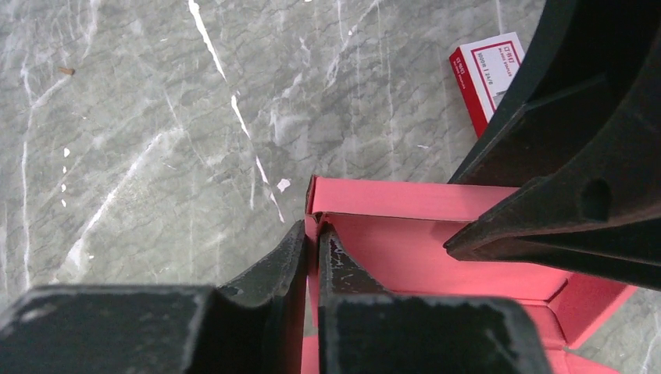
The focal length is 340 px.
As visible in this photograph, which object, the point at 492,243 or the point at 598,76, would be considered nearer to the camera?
the point at 598,76

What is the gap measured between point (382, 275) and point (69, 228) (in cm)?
17.6

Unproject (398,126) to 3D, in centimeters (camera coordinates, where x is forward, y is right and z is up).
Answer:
(20.5, 4.1, 3.6)

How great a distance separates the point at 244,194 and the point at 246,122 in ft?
0.144

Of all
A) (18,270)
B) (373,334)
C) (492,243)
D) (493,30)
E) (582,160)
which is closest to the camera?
(373,334)

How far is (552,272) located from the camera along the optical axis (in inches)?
6.40

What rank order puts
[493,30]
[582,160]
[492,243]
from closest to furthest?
[582,160], [492,243], [493,30]

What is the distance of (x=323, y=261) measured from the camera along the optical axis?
0.097 metres

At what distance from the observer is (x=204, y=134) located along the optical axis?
0.655ft

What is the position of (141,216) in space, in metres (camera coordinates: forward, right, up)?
(0.191, -0.108, -0.017)

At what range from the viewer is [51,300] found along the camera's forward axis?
0.034 m

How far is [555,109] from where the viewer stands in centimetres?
9.2

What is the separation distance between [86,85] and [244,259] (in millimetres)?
143

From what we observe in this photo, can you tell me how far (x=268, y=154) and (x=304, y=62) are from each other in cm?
6.3

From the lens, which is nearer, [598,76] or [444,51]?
[598,76]

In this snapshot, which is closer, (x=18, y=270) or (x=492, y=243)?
(x=492, y=243)

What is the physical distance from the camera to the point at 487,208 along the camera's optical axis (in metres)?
0.123

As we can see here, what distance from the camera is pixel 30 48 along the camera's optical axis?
20.4cm

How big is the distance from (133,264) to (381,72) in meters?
0.184

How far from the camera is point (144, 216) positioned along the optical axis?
7.51 inches

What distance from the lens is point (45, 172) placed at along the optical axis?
192mm

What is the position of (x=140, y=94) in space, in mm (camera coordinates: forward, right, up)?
(202, -115, 56)

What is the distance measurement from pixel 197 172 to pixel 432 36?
0.170 m
